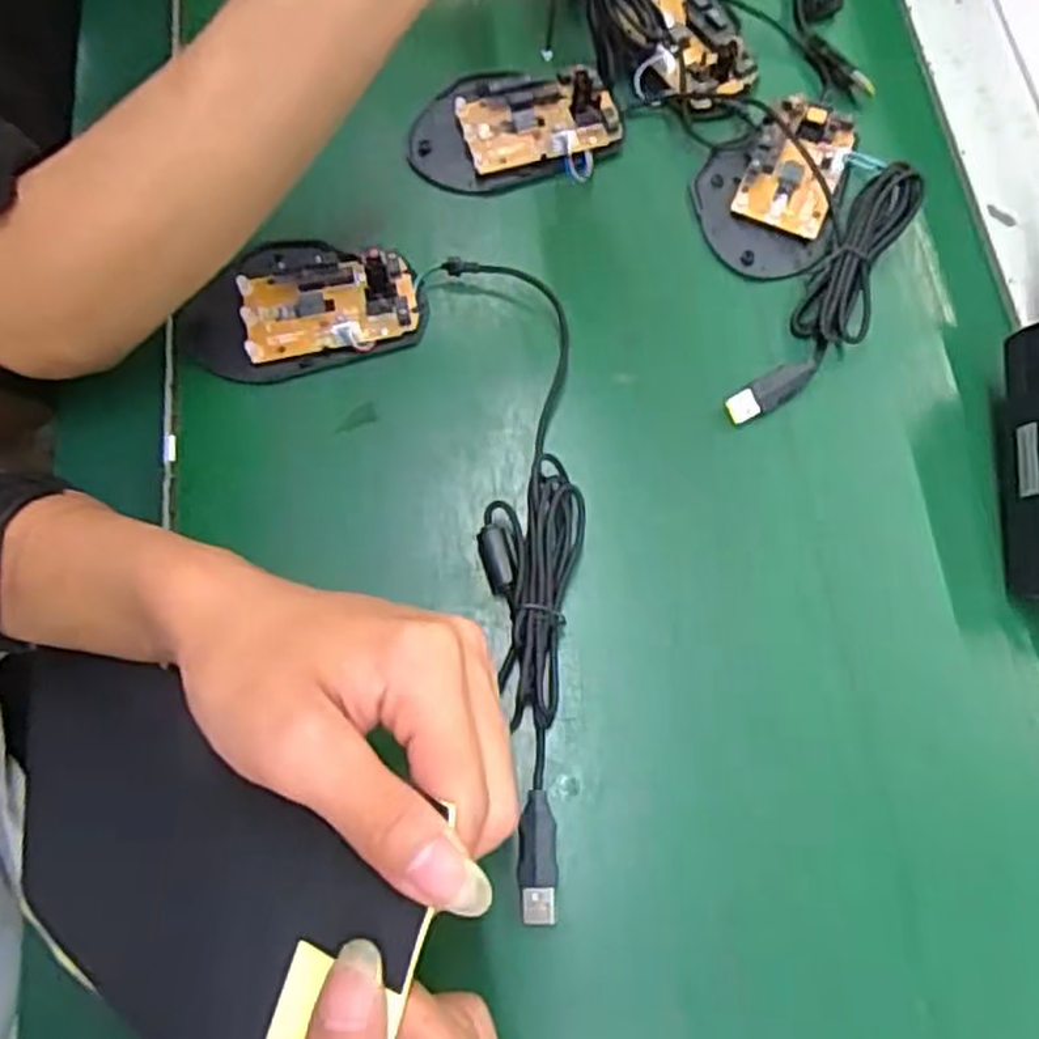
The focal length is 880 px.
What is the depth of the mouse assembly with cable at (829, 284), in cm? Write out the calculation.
Opposite edges: (852, 122), (726, 414)
Real size ≈ 15.5 cm
Apparent size = √((852 − 726)² + (414 − 122)²) = 318 px
Distance from the camera = focal length × real size ÷ apparent size = 880 × 15.5 ÷ 318 = 42.9 cm
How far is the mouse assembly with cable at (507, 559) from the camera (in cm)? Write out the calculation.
Opposite edges: (190, 301), (555, 924)
Real size ≈ 31.6 cm
Apparent size = √((555 − 190)² + (924 − 301)²) = 722 px
Distance from the camera = focal length × real size ÷ apparent size = 880 × 31.6 ÷ 722 = 38.5 cm
